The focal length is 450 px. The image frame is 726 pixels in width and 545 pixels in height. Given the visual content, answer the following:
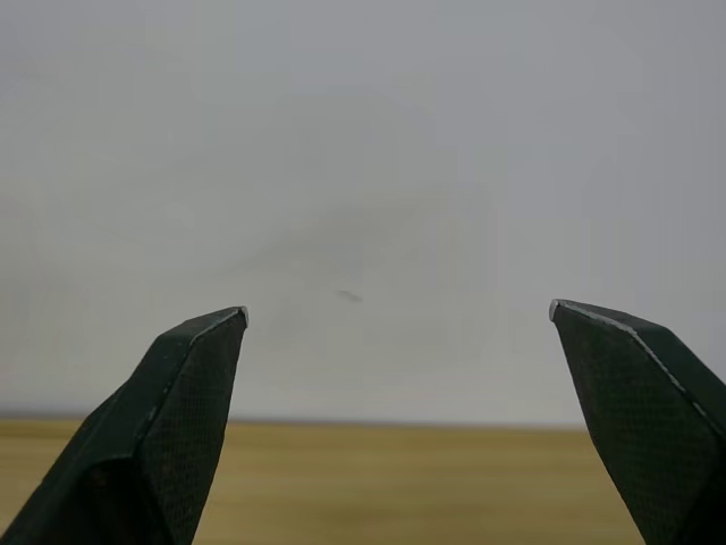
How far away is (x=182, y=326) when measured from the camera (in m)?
0.088

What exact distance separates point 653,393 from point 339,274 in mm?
171

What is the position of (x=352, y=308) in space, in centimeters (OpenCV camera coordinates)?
(-0.5, 2.0, 23.9)

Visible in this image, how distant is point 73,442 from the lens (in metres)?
0.061

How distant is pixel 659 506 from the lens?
0.065 m

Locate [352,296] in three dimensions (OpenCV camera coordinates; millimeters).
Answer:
(-5, 14, 236)

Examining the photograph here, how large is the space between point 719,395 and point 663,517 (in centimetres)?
2.0

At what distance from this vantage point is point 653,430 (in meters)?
0.067

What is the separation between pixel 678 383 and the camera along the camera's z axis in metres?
0.064

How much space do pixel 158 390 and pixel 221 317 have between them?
0.032 m

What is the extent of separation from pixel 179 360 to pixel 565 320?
0.077 metres

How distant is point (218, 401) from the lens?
8.0cm

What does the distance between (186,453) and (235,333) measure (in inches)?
1.23

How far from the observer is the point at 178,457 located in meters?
0.065

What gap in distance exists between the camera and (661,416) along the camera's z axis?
66 mm

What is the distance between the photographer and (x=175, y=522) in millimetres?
63

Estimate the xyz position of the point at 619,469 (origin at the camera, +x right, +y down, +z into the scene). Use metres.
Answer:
(0.044, 0.034, 0.074)
